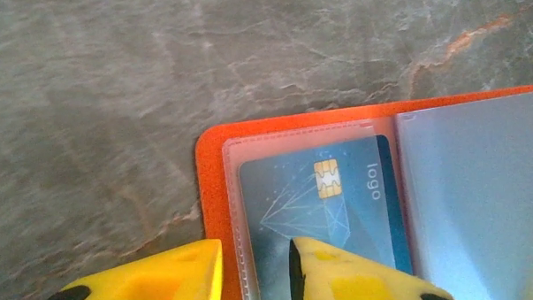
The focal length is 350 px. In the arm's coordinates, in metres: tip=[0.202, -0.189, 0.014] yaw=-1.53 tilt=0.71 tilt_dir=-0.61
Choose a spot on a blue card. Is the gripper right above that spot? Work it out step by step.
Blue card: pixel (321, 198)
Spot straight below the gripper: (241, 252)
Gap right in the picture ≈ 0.027 m
Gap up in the picture ≈ 0.014 m
Picture right, in the arm's axes = (cos(yaw), sin(yaw)) = (cos(-1.53), sin(-1.53)) = (0.041, -0.999)
Picture up, in the arm's axes = (-sin(yaw), cos(yaw)) = (0.999, 0.041)
Move = gap right × picture right + gap up × picture up = 0.027 × (0.041, -0.999) + 0.014 × (0.999, 0.041) = (0.015, -0.026) m
New position = tip + move = (0.202, -0.189) + (0.015, -0.026) = (0.217, -0.215) m
Length of the move = √(0.015² + (-0.026)²) = 0.030 m
Lined up (within 0.02 m)? 0.030 ≥ 0.02, so no
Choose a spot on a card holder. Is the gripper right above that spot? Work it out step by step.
Card holder: pixel (211, 180)
Spot straight below the gripper: (241, 252)
Gap right in the picture ≈ -0.008 m
Gap up in the picture ≈ 0.020 m
Picture right, in the arm's axes = (cos(yaw), sin(yaw)) = (cos(-1.53), sin(-1.53)) = (0.041, -0.999)
Picture up, in the arm's axes = (-sin(yaw), cos(yaw)) = (0.999, 0.041)
Move = gap right × picture right + gap up × picture up = -0.008 × (0.041, -0.999) + 0.020 × (0.999, 0.041) = (0.020, 0.009) m
New position = tip + move = (0.202, -0.189) + (0.020, 0.009) = (0.222, -0.180) m
Length of the move = √(0.020² + 0.009²) = 0.022 m
Lined up (within 0.02 m)? 0.022 ≥ 0.02, so no
